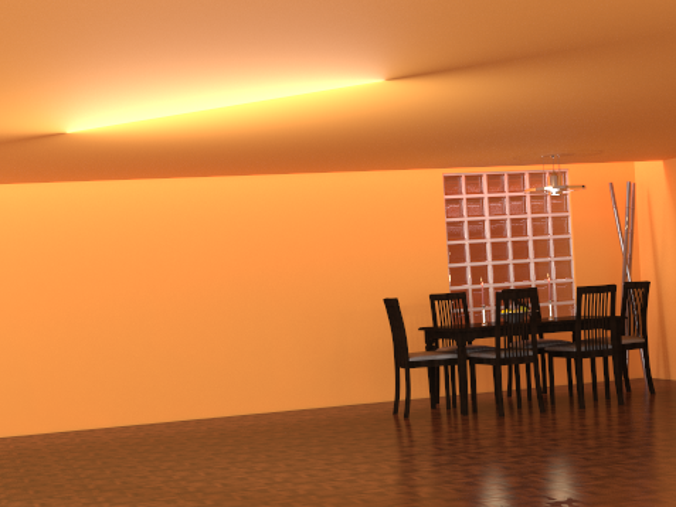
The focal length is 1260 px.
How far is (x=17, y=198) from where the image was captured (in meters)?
8.78

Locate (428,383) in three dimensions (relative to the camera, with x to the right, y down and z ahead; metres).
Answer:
(0.64, 0.91, 8.77)

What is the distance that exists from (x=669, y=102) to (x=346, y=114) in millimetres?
1650

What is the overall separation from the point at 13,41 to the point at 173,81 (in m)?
0.97

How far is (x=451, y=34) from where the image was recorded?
13.8ft

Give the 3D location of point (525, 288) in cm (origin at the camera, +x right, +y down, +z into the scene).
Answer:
(139, 26, 936)

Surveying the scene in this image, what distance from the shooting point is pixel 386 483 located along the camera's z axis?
18.5 feet

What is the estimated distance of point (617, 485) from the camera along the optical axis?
206 inches

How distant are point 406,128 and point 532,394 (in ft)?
11.0

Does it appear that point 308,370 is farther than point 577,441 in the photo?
Yes

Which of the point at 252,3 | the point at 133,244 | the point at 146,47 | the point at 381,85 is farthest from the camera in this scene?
the point at 133,244

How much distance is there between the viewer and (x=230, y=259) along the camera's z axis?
921 centimetres

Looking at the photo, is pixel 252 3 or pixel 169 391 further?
pixel 169 391

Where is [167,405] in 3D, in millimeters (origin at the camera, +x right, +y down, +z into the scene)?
(-1226, 1100, 9023)

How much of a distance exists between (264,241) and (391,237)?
39.2 inches

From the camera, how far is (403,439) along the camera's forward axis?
23.5 ft

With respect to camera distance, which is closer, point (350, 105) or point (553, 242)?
point (350, 105)

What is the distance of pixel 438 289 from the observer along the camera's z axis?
31.7ft

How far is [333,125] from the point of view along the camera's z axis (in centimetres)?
637

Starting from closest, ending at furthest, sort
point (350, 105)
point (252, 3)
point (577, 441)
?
point (252, 3) → point (350, 105) → point (577, 441)

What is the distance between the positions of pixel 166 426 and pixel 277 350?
1.07m

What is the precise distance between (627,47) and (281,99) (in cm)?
151

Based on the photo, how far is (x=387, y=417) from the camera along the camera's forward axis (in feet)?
27.6
